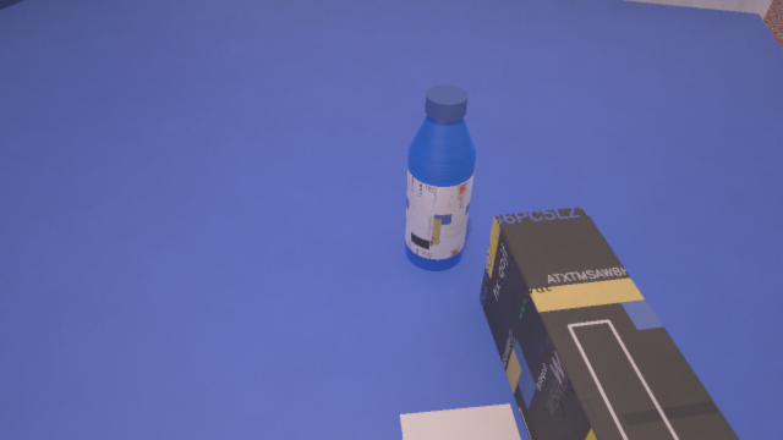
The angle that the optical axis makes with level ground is 41°.
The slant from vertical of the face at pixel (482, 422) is 90°.
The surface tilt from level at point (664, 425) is 0°.
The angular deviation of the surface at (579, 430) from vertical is 0°.
